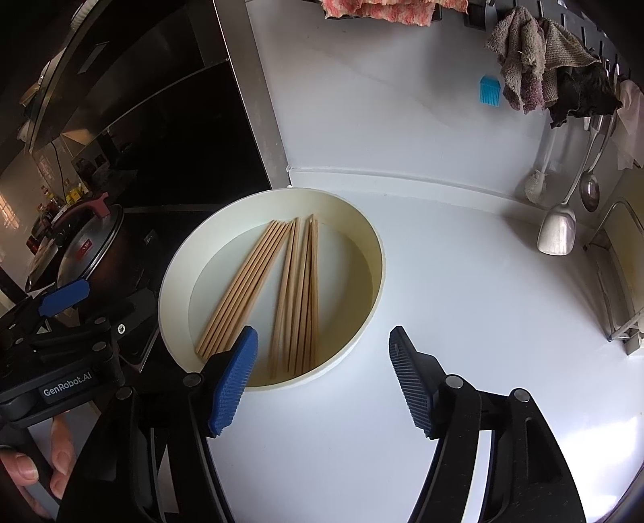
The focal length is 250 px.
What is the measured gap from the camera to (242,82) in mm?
268

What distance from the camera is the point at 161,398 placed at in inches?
2.40

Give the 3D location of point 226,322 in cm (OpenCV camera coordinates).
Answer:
(-12.1, 6.1, 29.5)

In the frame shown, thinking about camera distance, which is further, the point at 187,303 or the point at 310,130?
the point at 310,130

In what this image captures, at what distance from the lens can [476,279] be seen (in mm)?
311

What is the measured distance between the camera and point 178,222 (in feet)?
1.634

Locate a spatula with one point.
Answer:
[558,233]

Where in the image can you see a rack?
(620, 282)

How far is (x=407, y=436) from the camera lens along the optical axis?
0.215m

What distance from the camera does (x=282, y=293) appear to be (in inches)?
12.18

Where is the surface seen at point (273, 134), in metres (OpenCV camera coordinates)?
(-0.086, -0.249, 0.385)

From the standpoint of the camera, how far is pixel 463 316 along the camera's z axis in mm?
284

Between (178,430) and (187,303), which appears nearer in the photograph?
(178,430)

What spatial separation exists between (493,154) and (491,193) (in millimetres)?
78

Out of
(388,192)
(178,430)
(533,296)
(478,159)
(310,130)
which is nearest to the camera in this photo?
(178,430)

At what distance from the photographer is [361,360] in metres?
0.276

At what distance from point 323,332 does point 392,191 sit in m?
0.298

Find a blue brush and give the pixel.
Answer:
(489, 91)

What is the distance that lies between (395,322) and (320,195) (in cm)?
20.0

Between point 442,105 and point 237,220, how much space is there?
0.372 meters

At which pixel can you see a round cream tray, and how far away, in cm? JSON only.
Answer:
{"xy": [169, 290], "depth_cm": 29.0}
